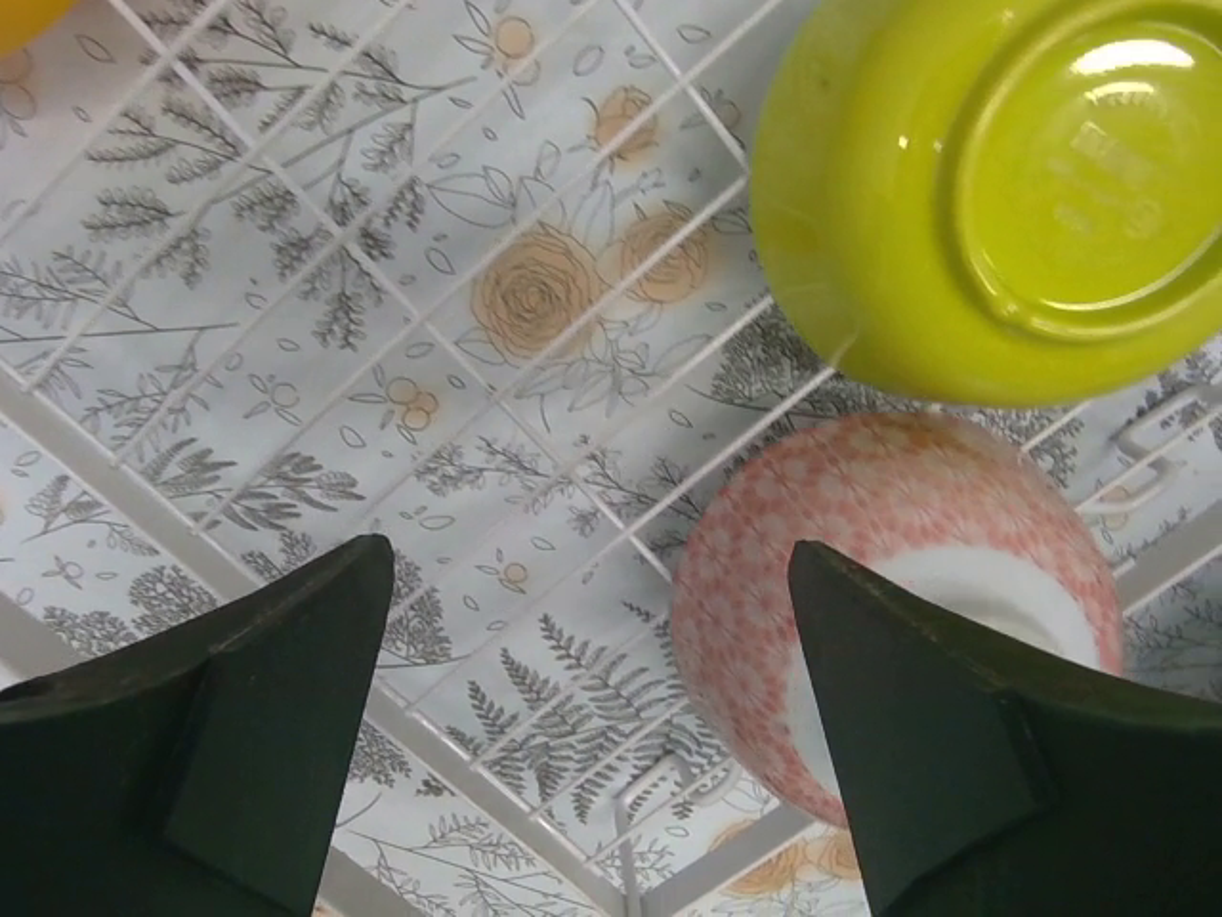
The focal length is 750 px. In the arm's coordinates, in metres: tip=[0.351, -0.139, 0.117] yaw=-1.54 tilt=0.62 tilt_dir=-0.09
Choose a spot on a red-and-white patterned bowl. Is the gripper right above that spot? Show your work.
Red-and-white patterned bowl: at (930, 501)
Going straight down, the gripper lands at: (567, 441)
Offset right in the picture ≈ 0.078 m
Offset up in the picture ≈ 0.005 m, after correcting for the viewing angle (in raw pixels, the point is below the landing spot)
Picture right, in the arm's axes = (cos(yaw), sin(yaw)) = (cos(-1.54), sin(-1.54)) = (0.031, -1.000)
Picture up, in the arm's axes = (-sin(yaw), cos(yaw)) = (1.000, 0.031)
Move = offset right × picture right + offset up × picture up = 0.078 × (0.031, -1.000) + 0.005 × (1.000, 0.031) = (0.007, -0.078) m
Target = tip + move = (0.351, -0.139) + (0.007, -0.078) = (0.358, -0.217) m
Length of the move = √(0.007² + (-0.078)²) = 0.078 m
Lined up (within 0.02 m)? 0.078 ≥ 0.02, so no
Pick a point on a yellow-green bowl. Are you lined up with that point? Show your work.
Yellow-green bowl: at (986, 186)
Going straight down, the gripper lands at: (567, 441)
Offset right in the picture ≈ 0.070 m
Offset up in the picture ≈ 0.070 m
Picture right, in the arm's axes = (cos(yaw), sin(yaw)) = (cos(-1.54), sin(-1.54)) = (0.031, -1.000)
Picture up, in the arm's axes = (-sin(yaw), cos(yaw)) = (1.000, 0.031)
Move = offset right × picture right + offset up × picture up = 0.070 × (0.031, -1.000) + 0.070 × (1.000, 0.031) = (0.072, -0.068) m
Target = tip + move = (0.351, -0.139) + (0.072, -0.068) = (0.423, -0.207) m
Length of the move = √(0.072² + (-0.068)²) = 0.099 m
Lined up (within 0.02 m)? 0.099 ≥ 0.02, so no
